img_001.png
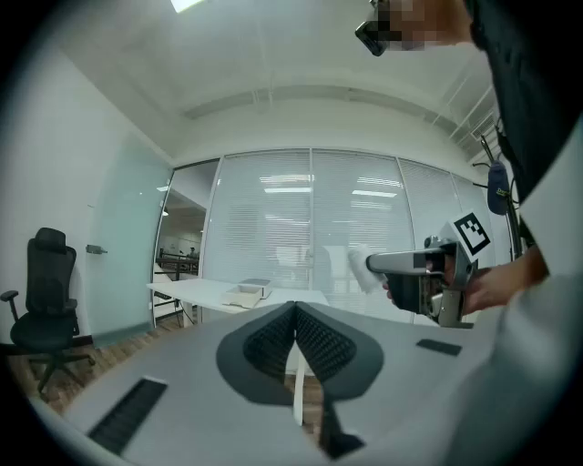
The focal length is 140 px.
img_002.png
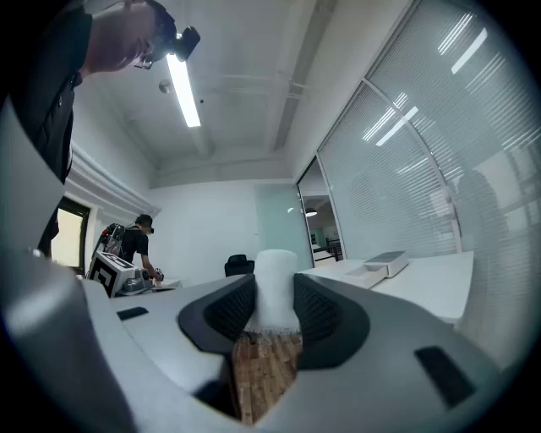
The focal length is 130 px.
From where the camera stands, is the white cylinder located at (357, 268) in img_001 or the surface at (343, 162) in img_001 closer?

the white cylinder located at (357, 268) in img_001

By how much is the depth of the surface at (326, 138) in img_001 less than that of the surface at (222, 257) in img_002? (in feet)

1.8 ft

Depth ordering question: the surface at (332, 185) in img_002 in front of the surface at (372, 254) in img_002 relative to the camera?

no

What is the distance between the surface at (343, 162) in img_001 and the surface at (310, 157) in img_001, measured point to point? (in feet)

~1.2 ft

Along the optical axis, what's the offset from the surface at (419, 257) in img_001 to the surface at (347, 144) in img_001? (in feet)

~4.1 ft

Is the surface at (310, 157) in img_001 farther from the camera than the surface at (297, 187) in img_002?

no

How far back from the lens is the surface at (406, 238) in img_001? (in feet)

~3.7 ft

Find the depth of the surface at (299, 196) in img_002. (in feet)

~8.0 ft

